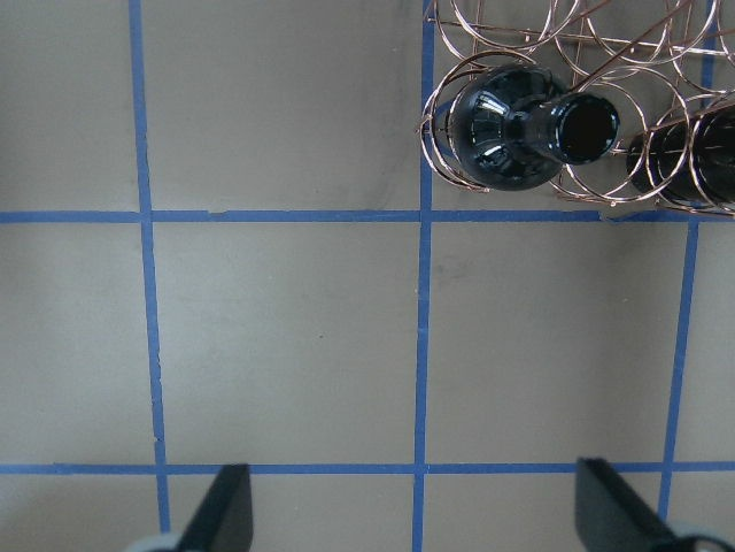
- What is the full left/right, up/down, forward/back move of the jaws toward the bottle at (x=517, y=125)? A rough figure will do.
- 2 inches right; 5 inches up; 4 inches forward
